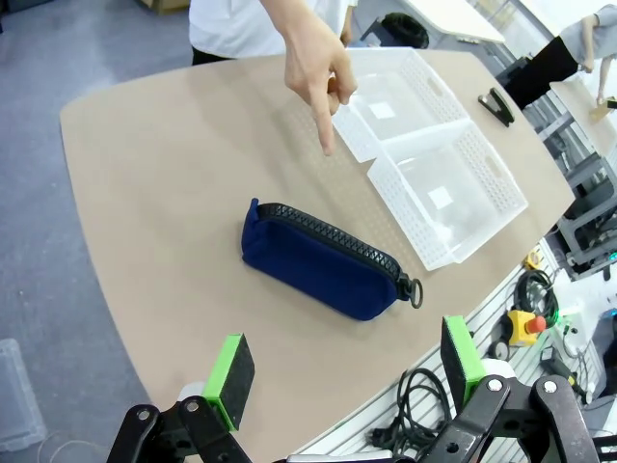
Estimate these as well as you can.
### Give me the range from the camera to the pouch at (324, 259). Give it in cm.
Approx. 44.7 centimetres.

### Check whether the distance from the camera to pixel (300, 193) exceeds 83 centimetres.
No.

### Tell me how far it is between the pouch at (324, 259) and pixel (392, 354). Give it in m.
Approx. 0.168 metres.

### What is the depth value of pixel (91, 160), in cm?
Approx. 41.8 centimetres.

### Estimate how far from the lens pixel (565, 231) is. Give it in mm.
Approx. 2177 millimetres.

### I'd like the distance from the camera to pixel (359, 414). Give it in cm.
Approx. 55.1 centimetres.

